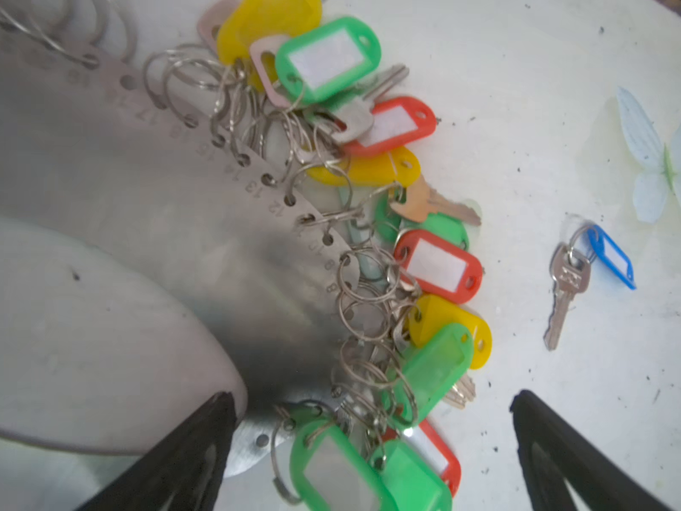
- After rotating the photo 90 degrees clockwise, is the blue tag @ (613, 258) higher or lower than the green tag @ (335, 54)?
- lower
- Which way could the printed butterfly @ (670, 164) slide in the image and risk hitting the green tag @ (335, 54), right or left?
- left
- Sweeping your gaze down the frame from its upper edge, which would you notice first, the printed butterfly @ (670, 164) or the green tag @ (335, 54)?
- the green tag
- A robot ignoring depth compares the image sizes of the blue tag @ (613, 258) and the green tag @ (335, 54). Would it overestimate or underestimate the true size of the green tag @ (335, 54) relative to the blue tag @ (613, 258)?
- overestimate
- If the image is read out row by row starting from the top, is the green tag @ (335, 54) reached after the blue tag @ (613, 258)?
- no
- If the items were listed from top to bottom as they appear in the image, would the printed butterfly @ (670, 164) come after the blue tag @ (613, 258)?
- no
